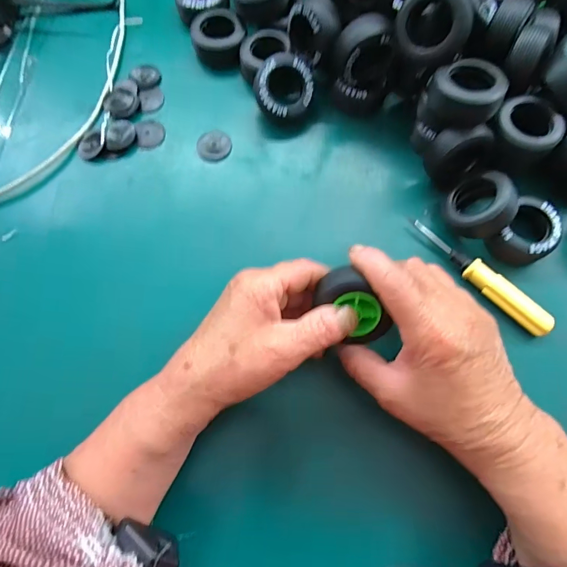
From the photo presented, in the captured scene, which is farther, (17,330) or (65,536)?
(17,330)

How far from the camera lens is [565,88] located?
0.280 metres

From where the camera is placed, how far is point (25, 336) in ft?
0.981

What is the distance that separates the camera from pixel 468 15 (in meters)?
0.267

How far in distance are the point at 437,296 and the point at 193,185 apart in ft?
0.686

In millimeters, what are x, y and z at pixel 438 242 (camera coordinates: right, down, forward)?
(117, -31, 301)

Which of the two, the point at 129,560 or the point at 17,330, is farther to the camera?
the point at 17,330

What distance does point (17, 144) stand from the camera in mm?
340

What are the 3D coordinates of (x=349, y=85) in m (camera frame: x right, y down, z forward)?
(0.053, -0.160, 0.320)

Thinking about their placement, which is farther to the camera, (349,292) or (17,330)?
(17,330)

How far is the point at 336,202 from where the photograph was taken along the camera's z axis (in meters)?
0.323

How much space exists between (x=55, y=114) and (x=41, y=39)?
0.090m

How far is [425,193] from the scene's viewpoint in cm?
31.7

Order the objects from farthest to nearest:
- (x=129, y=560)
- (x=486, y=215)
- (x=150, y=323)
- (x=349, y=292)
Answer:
1. (x=150, y=323)
2. (x=486, y=215)
3. (x=349, y=292)
4. (x=129, y=560)

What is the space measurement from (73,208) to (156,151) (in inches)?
3.24

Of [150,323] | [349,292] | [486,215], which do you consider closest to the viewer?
[349,292]

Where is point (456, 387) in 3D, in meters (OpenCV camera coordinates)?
(0.090, 0.054, 0.208)

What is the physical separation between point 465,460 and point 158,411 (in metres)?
0.168

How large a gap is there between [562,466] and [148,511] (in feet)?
0.735

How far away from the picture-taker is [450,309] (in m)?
0.217

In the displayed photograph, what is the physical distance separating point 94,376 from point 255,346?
0.161 metres

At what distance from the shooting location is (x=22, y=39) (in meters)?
0.373

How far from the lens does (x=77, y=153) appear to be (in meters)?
0.336
